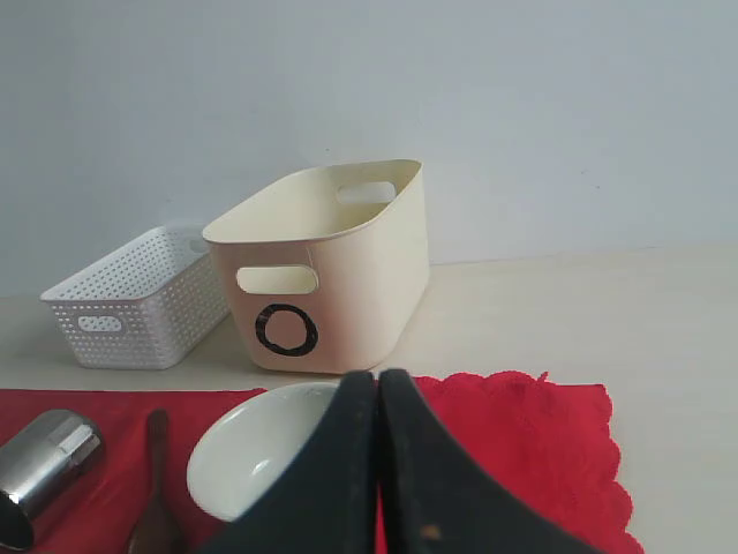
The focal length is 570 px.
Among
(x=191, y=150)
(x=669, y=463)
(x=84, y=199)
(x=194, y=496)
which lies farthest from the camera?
(x=84, y=199)

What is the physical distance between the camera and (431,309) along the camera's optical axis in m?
0.544

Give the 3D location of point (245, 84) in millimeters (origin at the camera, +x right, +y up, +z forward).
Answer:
(-130, 180, 607)

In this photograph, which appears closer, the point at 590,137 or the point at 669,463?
the point at 669,463

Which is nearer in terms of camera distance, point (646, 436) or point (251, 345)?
point (646, 436)

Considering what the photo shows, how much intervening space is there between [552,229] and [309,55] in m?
0.313

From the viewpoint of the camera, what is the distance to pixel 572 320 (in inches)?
19.35

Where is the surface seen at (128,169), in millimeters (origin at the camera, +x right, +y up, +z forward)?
(-284, 101, 680)

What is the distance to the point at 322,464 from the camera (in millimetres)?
81

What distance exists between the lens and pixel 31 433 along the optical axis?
1.170 feet

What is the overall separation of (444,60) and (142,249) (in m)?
0.408

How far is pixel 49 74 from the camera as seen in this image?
64.5 centimetres

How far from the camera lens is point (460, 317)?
0.520 metres

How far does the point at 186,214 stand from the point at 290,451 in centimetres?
42.7

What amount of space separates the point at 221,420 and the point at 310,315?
117 mm

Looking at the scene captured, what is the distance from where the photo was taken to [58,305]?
19.90 inches

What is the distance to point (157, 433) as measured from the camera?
1.309ft

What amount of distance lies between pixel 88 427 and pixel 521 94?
46.4cm

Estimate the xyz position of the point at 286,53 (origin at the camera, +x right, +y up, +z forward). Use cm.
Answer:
(-8.3, 20.4, 58.4)

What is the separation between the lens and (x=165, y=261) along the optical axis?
0.706 metres

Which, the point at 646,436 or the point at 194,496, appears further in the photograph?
the point at 646,436

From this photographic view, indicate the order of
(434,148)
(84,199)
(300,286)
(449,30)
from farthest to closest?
(84,199)
(434,148)
(449,30)
(300,286)

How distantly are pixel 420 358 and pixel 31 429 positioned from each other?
10.96 inches
